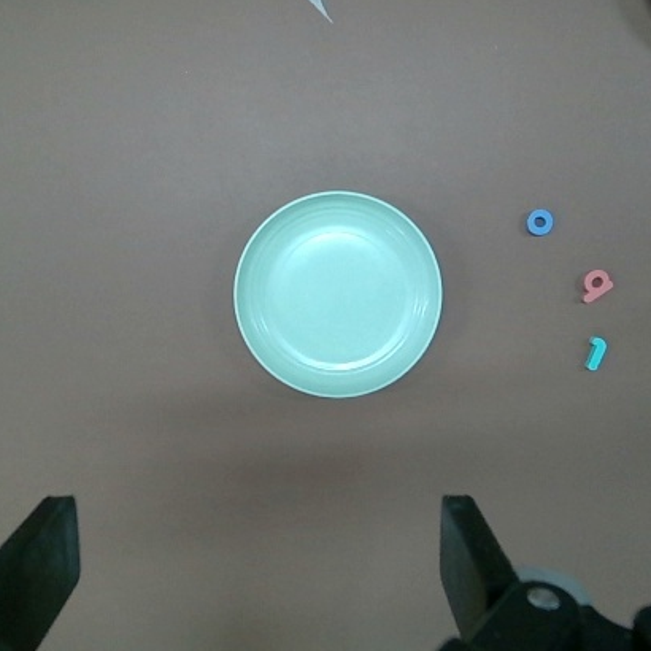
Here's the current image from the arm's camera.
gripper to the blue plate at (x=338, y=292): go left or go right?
Right
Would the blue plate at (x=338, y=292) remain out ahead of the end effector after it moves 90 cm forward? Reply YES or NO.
NO
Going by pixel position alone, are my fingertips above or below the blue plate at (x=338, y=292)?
Below
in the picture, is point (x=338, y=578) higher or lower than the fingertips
Lower
